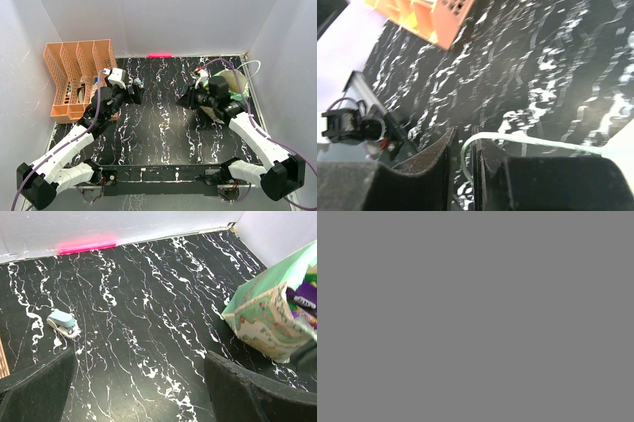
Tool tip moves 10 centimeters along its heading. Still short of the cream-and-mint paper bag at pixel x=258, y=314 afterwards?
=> yes
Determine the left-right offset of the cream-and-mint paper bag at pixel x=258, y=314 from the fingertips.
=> right by 20.2 centimeters
